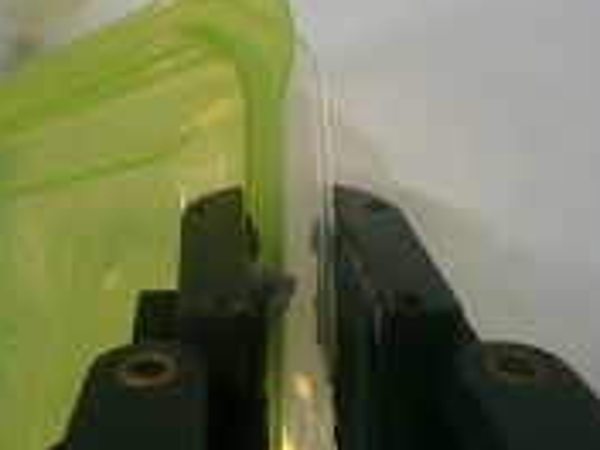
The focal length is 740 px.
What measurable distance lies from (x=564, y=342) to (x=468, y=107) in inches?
2.06

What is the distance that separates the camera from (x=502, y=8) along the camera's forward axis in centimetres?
15.9

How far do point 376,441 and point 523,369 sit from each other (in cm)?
1.7

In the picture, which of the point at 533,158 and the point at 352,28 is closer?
the point at 533,158

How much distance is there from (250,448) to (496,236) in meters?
0.082

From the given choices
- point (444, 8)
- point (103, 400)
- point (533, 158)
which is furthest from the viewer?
point (444, 8)

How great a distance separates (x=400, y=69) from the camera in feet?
0.566

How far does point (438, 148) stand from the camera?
161mm

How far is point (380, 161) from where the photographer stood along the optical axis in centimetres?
17.0

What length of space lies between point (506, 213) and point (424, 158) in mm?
23

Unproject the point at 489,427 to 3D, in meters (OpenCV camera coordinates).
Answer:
(0.016, 0.018, 0.067)

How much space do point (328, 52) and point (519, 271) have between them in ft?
0.253

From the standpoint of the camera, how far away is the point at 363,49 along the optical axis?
181mm

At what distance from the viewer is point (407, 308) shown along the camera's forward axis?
0.078 m

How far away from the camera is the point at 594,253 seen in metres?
0.135

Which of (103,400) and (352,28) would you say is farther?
(352,28)

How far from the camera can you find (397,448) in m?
0.081

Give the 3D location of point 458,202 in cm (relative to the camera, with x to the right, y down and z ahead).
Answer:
(3.2, -0.5, 15.5)

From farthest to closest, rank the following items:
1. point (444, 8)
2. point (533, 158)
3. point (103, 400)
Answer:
point (444, 8), point (533, 158), point (103, 400)

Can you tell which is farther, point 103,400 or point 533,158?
point 533,158

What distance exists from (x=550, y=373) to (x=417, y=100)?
0.332 ft

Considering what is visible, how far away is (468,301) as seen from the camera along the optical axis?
14.8cm

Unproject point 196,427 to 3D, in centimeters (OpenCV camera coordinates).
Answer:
(-0.9, 1.8, 6.5)
